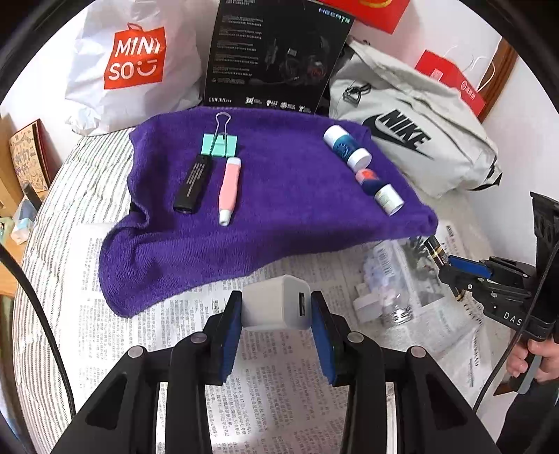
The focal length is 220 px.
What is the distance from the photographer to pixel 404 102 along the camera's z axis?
274 mm

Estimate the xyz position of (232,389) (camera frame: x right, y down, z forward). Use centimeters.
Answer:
(-3.1, 10.6, 12.5)

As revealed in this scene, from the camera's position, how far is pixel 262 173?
0.238 metres

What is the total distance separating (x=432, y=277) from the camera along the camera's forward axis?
22.8 cm

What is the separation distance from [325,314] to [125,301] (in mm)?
144

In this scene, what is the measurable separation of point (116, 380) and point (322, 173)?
0.283 meters

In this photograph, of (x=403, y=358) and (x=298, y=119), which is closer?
(x=403, y=358)

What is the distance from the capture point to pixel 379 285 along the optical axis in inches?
6.97

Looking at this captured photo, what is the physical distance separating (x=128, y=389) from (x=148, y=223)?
0.127 m

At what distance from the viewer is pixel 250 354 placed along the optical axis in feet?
0.472

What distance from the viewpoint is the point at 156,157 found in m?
0.195

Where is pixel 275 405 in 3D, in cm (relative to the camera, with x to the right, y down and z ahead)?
(-0.1, 11.9, 12.4)

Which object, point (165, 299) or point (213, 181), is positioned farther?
point (213, 181)

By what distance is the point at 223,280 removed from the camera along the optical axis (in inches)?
6.68

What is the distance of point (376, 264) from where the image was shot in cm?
18.4

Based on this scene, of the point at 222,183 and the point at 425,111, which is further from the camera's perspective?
the point at 425,111

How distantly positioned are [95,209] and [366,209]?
321 millimetres

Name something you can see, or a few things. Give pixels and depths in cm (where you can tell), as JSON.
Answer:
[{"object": "purple towel", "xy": [279, 196], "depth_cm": 22.5}, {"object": "white USB charger", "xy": [278, 307], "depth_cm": 9.7}, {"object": "white Miniso bag", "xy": [136, 59]}, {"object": "black stick", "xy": [194, 183], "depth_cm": 19.6}, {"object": "mint binder clip", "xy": [220, 143], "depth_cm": 23.0}, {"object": "grey Nike bag", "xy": [412, 139], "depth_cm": 28.7}]
